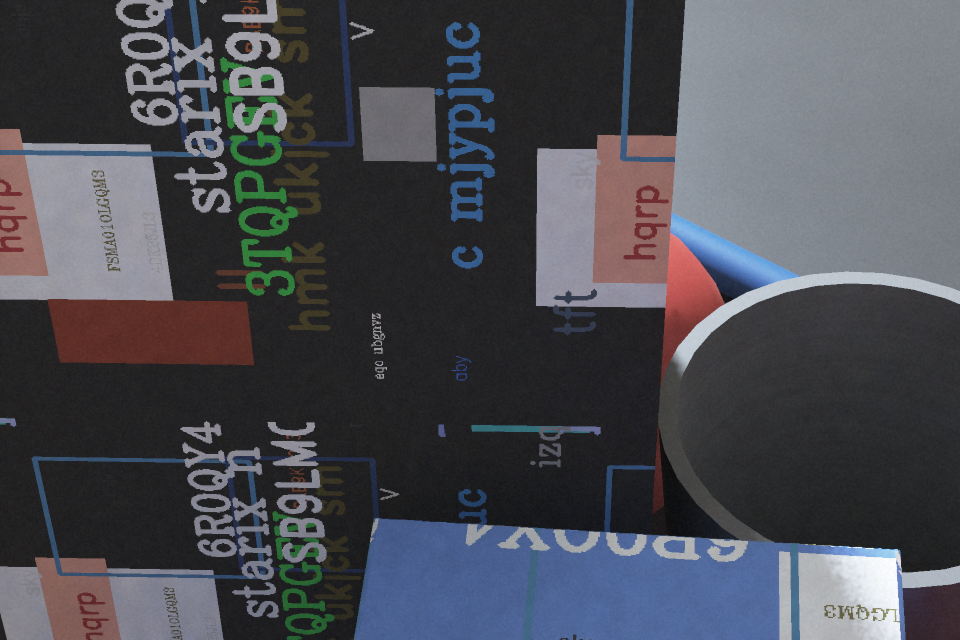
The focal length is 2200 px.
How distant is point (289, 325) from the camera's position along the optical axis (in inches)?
12.15

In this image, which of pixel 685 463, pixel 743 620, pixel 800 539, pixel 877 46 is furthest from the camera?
pixel 877 46

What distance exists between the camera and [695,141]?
0.584 m

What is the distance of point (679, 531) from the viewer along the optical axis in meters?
0.359

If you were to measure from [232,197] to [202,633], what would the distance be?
0.094m

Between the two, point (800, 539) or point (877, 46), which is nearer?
point (800, 539)

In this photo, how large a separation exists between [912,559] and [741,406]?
0.052 m

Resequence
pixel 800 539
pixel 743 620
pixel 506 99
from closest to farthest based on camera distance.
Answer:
pixel 506 99 < pixel 743 620 < pixel 800 539

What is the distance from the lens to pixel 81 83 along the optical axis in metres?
0.280

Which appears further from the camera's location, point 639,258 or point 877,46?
point 877,46

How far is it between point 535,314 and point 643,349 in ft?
0.054

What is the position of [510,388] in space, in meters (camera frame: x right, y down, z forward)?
(0.004, 0.010, 0.316)

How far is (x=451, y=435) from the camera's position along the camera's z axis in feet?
1.060

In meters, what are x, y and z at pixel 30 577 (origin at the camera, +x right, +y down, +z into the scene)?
(-0.071, 0.041, 0.349)

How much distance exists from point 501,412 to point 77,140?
0.244 ft

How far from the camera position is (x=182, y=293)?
1.000 feet

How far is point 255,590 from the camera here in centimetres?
34.9

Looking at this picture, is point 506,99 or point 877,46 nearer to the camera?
point 506,99

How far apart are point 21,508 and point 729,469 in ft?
0.426

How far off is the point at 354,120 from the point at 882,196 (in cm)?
30.8

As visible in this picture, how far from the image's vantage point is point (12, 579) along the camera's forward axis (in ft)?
1.145

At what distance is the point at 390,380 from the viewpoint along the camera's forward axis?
31.5cm

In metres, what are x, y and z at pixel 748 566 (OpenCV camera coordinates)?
(0.038, 0.035, 0.308)
